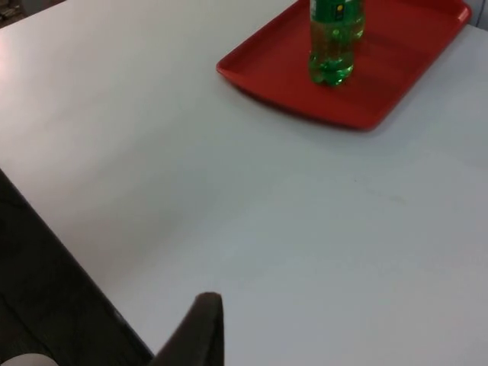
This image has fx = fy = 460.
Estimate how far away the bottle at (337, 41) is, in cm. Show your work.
Actual span ≈ 5.5 cm
Opposite edges: (311, 41), (353, 42)
Span in the image = √((353 - 311)² + (42 - 41)²) = 42 px
Distance from the camera = focal length × actual span / span in the image = 460 × 5.5 / 42 = 60.2 cm
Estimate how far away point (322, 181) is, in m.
0.537
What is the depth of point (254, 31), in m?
0.770
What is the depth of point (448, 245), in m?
0.466
